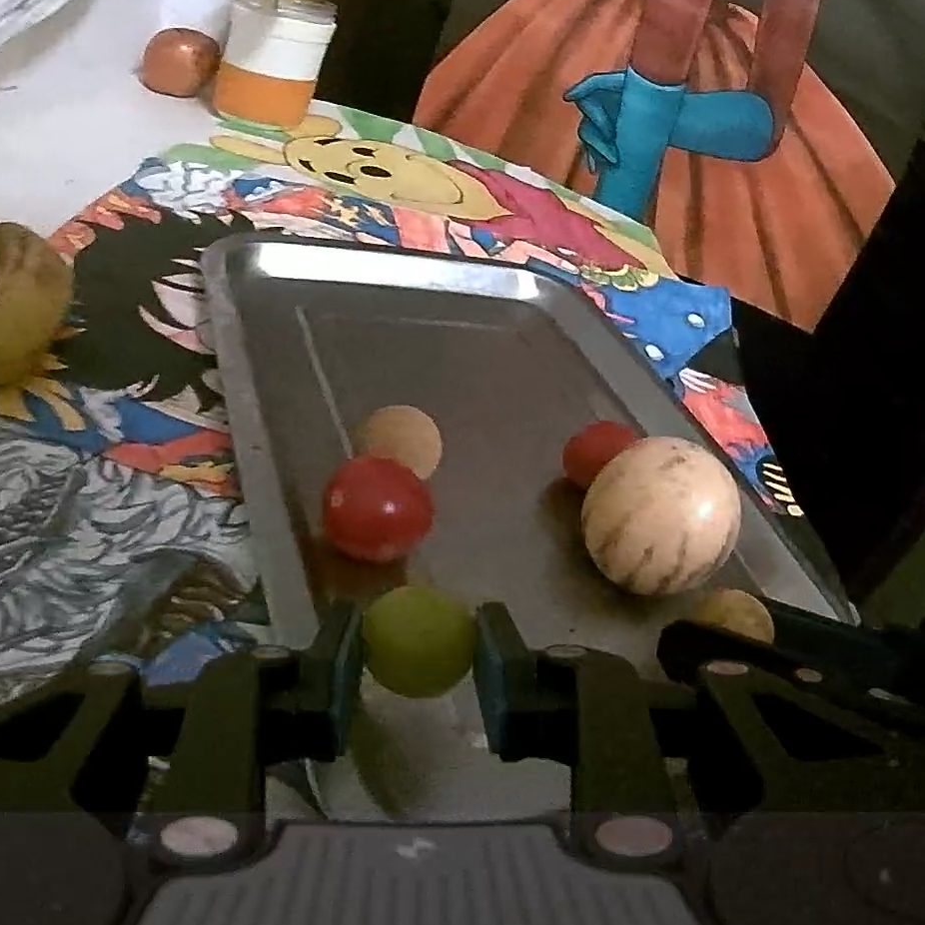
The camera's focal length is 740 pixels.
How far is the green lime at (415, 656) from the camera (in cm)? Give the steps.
True span ≈ 2.3 cm
Edge pixels: (410, 699), (424, 586)
Apparent span = √((424 − 410)² + (699 − 586)²) = 114 px
Distance = focal length × true span / apparent span = 740 × 2.3 / 114 = 14.9 cm
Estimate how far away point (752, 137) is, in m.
0.76
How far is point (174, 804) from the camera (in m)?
0.06
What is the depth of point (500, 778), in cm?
16.7
